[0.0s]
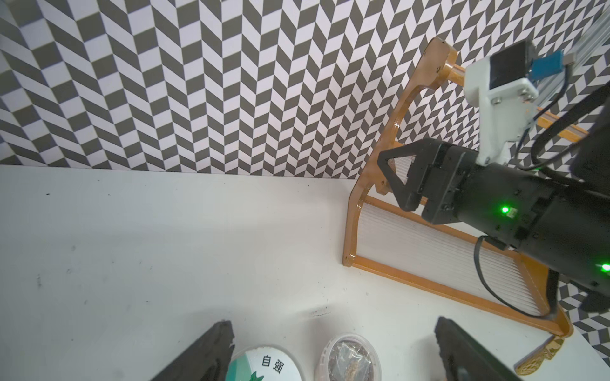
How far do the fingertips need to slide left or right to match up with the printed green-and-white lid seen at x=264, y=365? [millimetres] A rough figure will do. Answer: It comes to 51 mm to the left.
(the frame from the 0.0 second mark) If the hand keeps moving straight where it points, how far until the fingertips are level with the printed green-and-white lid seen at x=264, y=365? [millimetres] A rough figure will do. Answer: Looks like 47 mm.
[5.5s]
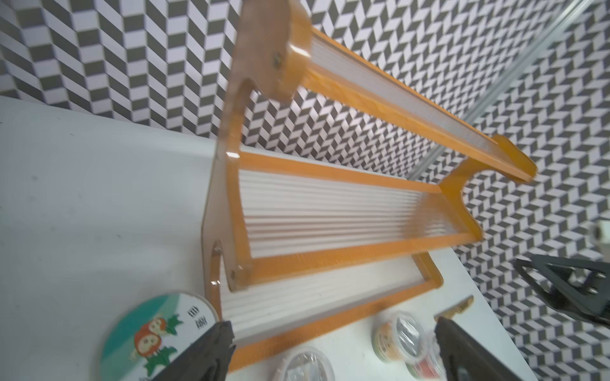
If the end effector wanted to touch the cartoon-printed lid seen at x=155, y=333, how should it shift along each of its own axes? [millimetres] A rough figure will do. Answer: Approximately 140 mm to the left, 85 mm down and 52 mm forward.
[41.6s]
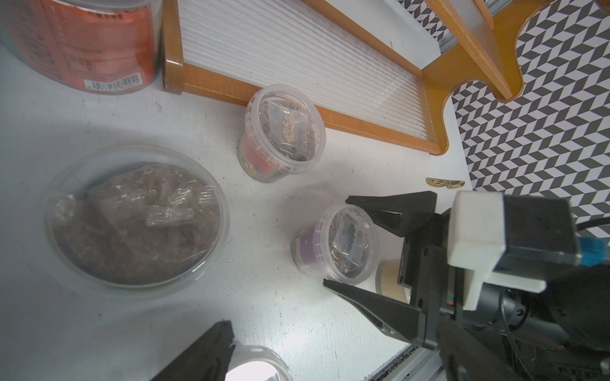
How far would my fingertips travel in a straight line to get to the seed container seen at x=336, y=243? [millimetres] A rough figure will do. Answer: 95 mm in a straight line.
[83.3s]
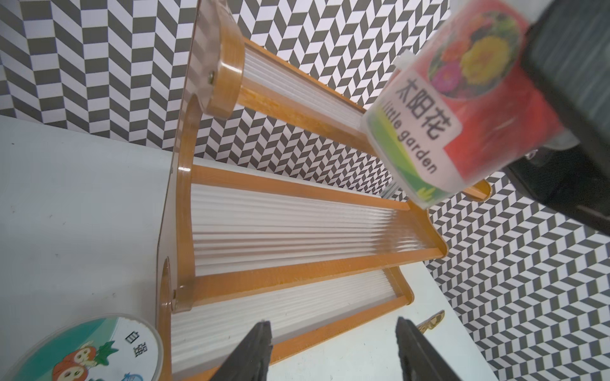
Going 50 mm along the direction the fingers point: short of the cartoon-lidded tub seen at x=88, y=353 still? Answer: No.
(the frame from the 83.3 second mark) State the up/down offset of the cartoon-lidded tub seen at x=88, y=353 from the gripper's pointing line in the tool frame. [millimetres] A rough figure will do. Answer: You need 81 mm down.
